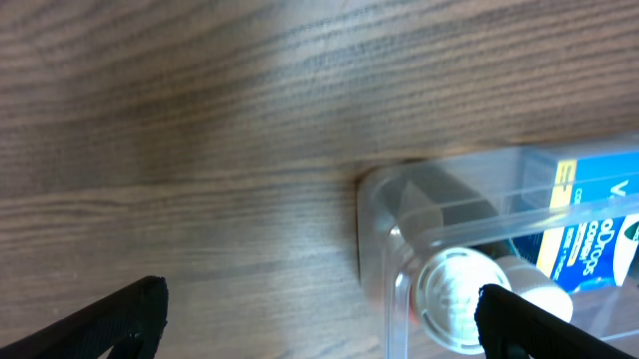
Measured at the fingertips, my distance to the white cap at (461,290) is 52 mm.
